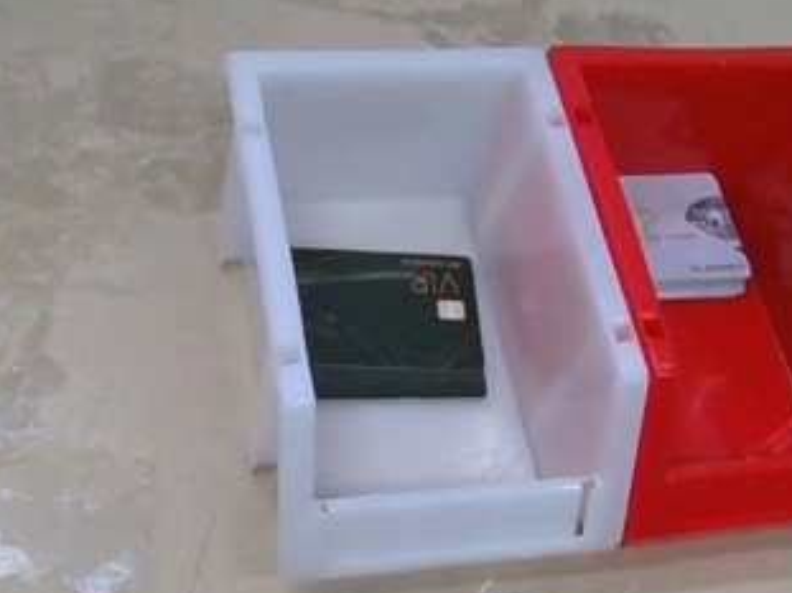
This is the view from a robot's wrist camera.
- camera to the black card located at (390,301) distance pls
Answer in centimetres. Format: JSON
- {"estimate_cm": 43.5}
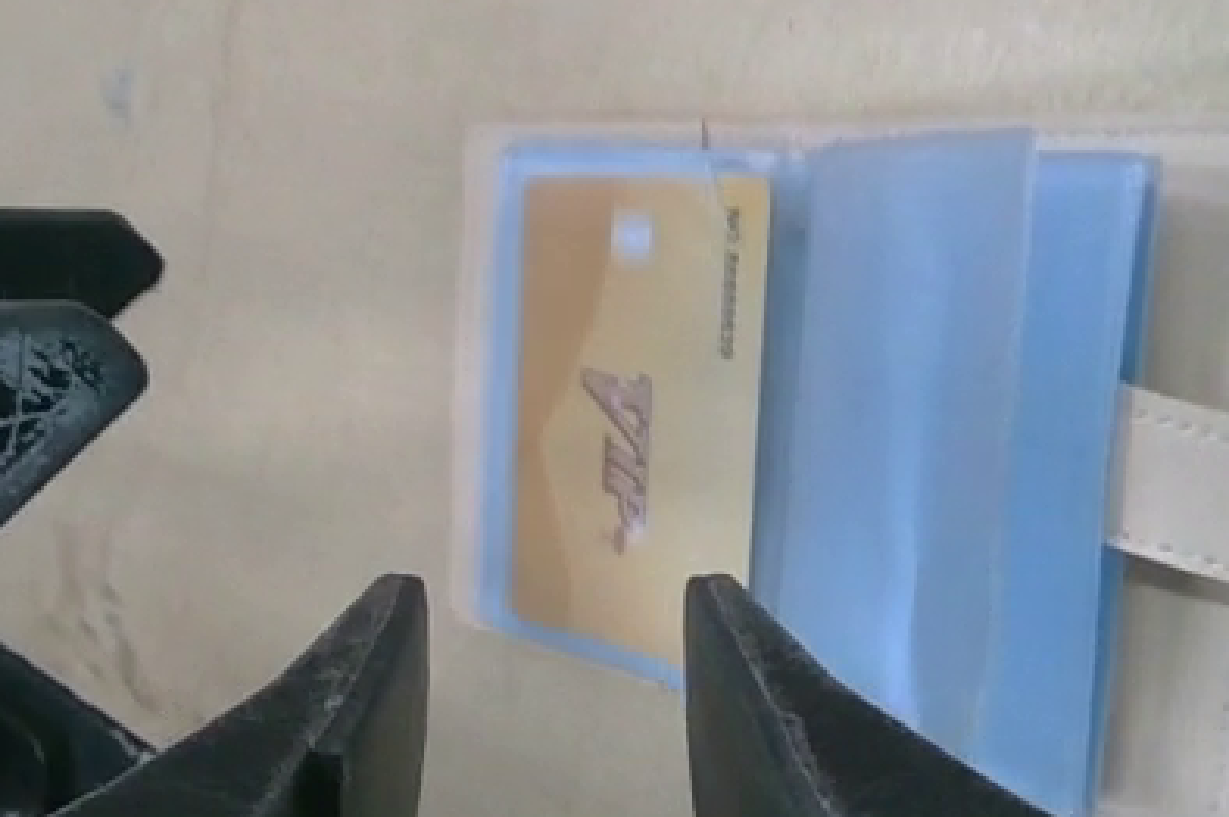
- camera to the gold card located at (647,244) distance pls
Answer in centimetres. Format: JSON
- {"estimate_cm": 23.8}
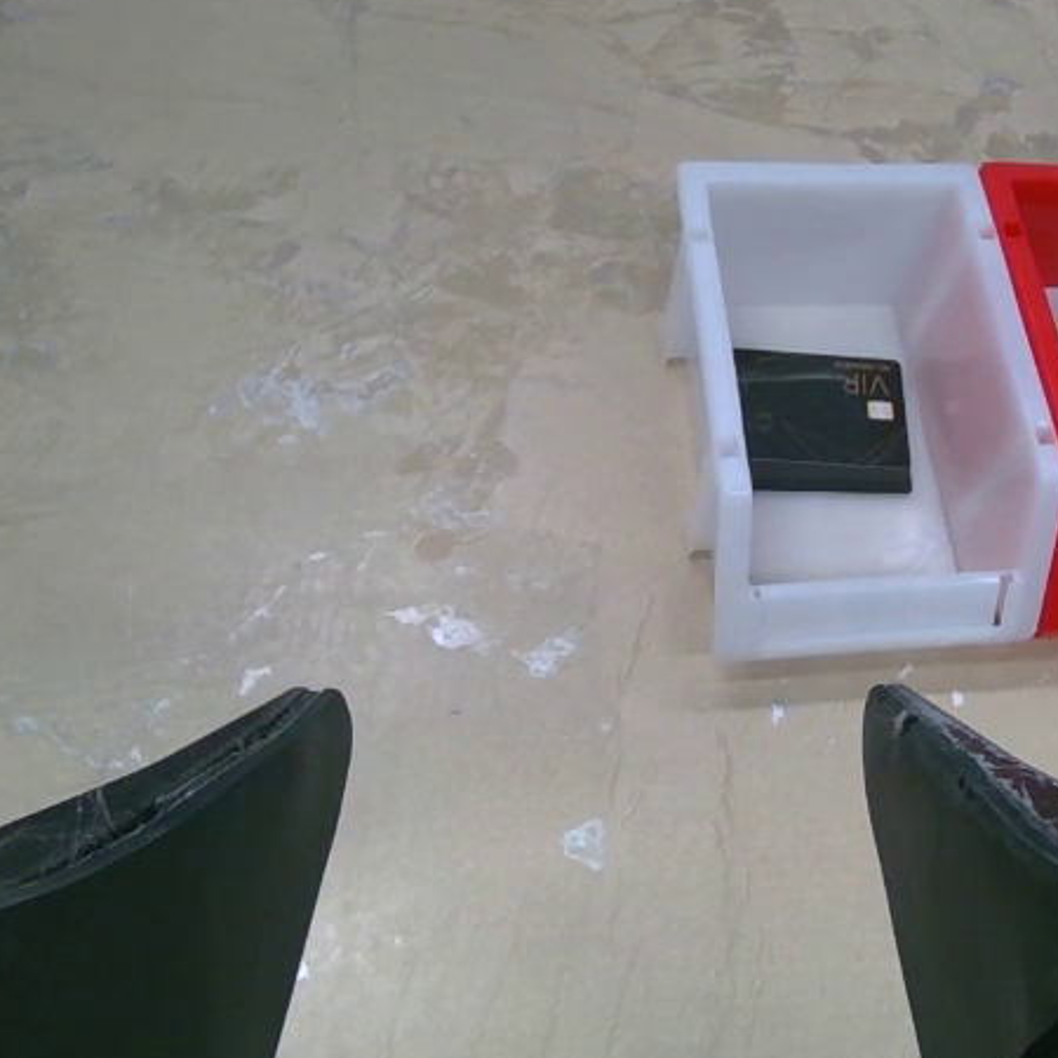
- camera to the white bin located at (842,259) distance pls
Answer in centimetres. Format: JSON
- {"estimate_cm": 42.0}
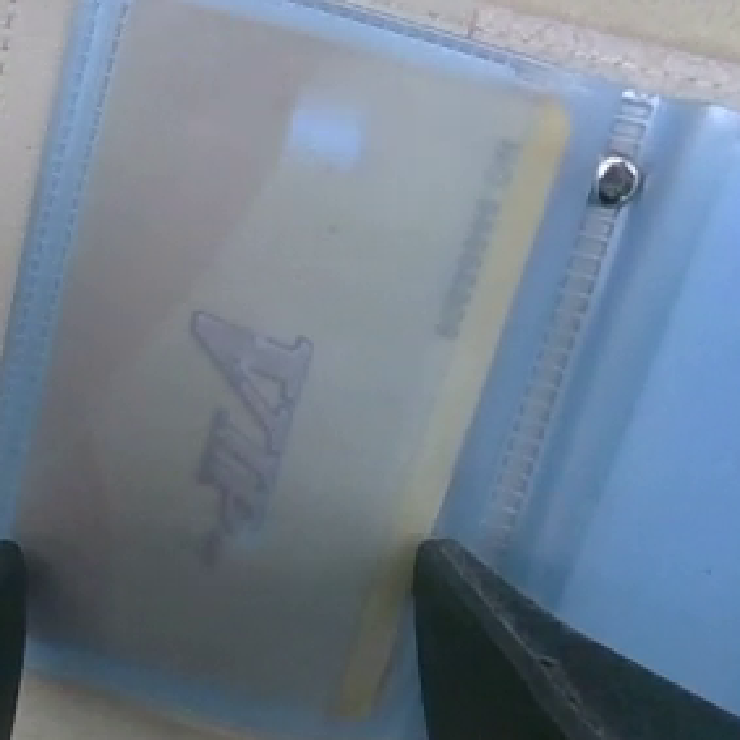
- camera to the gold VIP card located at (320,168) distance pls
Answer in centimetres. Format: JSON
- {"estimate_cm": 14.5}
